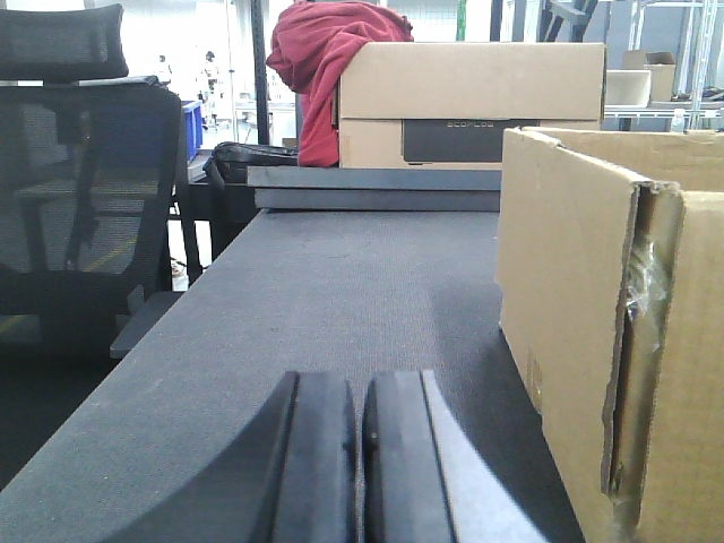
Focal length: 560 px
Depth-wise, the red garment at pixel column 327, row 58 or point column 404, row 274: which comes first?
point column 404, row 274
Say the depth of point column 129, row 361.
48.7 centimetres
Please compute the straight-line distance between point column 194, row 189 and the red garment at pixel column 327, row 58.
52.8 centimetres
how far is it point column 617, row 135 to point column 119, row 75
85.5 centimetres
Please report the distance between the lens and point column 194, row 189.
130.0 centimetres
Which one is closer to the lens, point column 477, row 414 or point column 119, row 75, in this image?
point column 477, row 414
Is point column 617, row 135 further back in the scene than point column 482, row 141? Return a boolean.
false
